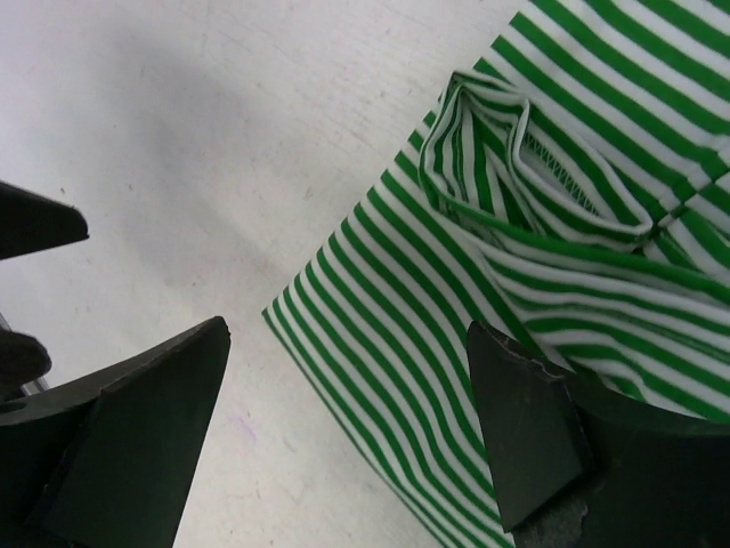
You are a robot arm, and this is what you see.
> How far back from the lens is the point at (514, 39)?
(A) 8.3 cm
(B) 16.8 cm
B
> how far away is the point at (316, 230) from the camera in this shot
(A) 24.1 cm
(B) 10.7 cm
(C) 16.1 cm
A
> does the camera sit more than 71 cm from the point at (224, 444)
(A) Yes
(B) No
B
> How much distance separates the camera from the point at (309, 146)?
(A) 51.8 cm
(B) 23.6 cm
B
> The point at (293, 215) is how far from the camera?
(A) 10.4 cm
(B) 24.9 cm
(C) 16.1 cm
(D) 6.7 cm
B
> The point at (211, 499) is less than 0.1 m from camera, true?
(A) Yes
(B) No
B
